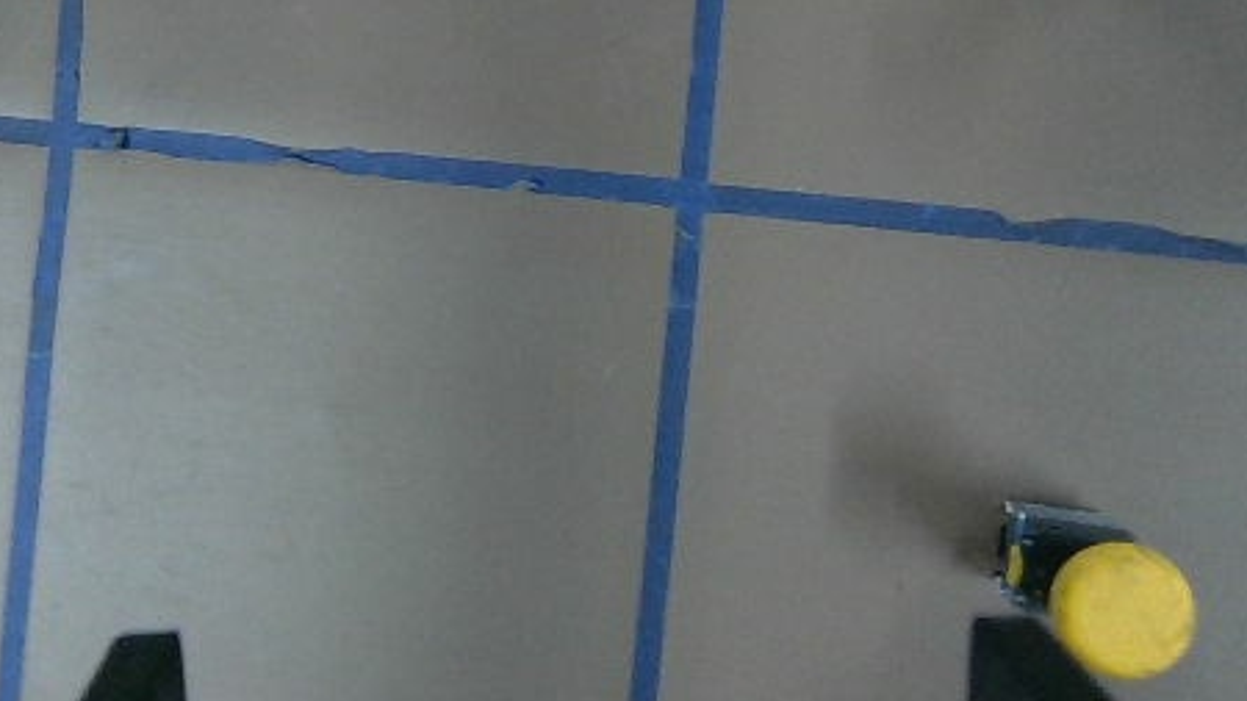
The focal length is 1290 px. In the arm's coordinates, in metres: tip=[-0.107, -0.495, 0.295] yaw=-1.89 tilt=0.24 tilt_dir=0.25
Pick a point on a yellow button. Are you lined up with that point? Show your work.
Yellow button: pixel (1123, 599)
Where the gripper would land: (627, 429)
Offset right in the picture ≈ 0.141 m
Offset up in the picture ≈ -0.045 m
Picture right, in the arm's axes = (cos(yaw), sin(yaw)) = (cos(-1.89), sin(-1.89)) = (-0.314, -0.949)
Picture up, in the arm's axes = (-sin(yaw), cos(yaw)) = (0.949, -0.314)
Move = offset right · picture right + offset up · picture up = 0.141 · (-0.314, -0.949) + (-0.045) · (0.949, -0.314) = (-0.087, -0.120) m
New position = tip + move = (-0.107, -0.495) + (-0.087, -0.120) = (-0.194, -0.615) m
Length of the move = √((-0.087)² + (-0.120)²) = 0.148 m
Lined up (within 0.02 m)? 0.148 ≥ 0.02, so no
